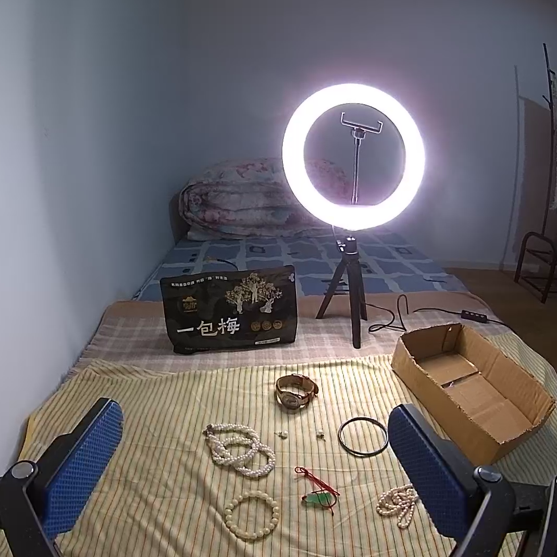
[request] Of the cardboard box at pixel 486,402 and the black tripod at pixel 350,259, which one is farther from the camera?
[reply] black tripod
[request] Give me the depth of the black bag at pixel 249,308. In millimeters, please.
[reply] 572
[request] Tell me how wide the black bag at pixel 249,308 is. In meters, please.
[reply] 0.142
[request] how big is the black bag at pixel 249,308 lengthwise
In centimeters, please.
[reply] 23.6
